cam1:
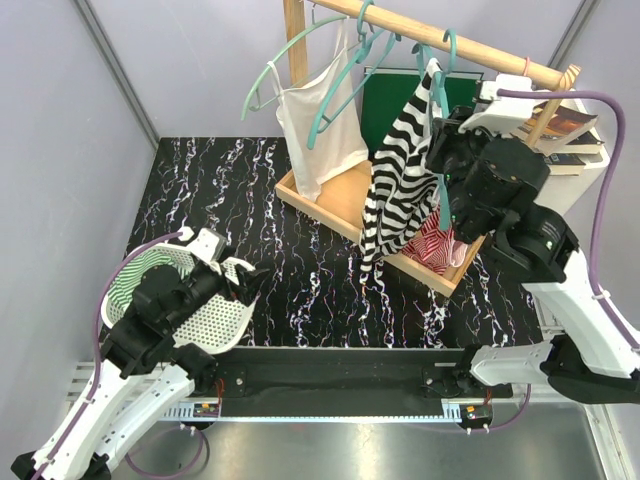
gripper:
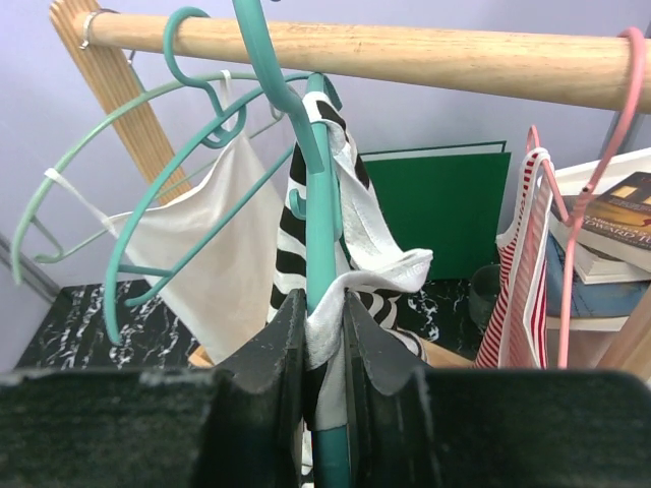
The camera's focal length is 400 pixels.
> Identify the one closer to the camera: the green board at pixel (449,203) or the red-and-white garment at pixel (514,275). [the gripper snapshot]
red-and-white garment
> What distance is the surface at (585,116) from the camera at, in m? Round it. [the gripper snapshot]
0.62
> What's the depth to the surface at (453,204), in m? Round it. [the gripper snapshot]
0.66
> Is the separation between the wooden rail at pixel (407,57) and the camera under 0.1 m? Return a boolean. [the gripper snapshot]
False
